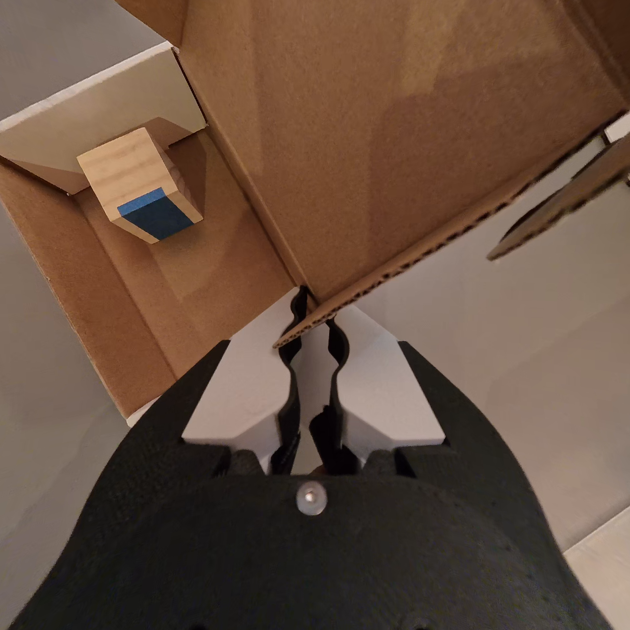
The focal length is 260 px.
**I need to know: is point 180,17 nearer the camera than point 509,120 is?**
No.

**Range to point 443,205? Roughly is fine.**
Approx. 3 in.

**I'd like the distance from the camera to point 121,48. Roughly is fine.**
Approx. 7 in.

